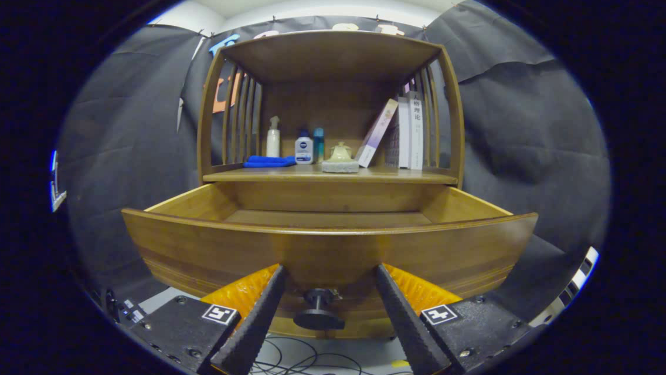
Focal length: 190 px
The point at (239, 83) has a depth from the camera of 0.433m.
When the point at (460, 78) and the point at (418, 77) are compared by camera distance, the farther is the point at (460, 78).
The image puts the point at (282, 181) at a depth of 0.345m.
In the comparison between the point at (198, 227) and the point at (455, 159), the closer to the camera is the point at (198, 227).
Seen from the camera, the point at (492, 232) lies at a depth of 0.136m.
